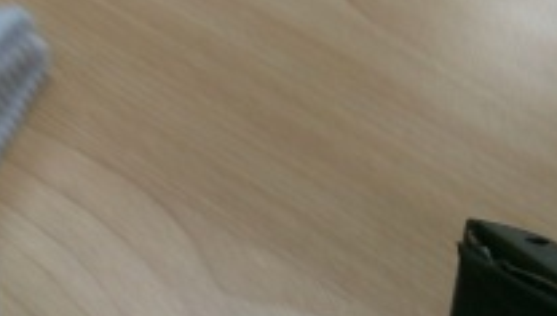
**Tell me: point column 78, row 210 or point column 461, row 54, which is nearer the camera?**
It looks like point column 78, row 210 is nearer.

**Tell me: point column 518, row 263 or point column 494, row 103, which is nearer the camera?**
It looks like point column 518, row 263 is nearer.

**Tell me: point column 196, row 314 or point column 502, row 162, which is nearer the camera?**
It looks like point column 196, row 314 is nearer.

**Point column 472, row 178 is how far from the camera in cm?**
Point column 472, row 178 sits about 17.5 cm away.

